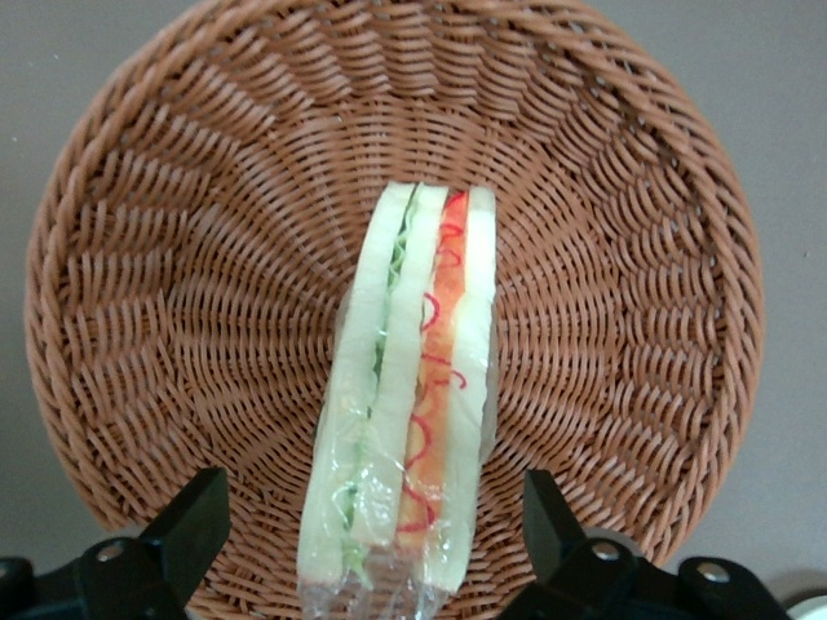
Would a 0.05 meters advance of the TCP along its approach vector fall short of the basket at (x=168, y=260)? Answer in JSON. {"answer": true}
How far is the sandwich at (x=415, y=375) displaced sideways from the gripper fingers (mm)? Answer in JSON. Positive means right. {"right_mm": 12}
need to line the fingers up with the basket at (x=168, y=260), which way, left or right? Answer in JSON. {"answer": "left"}
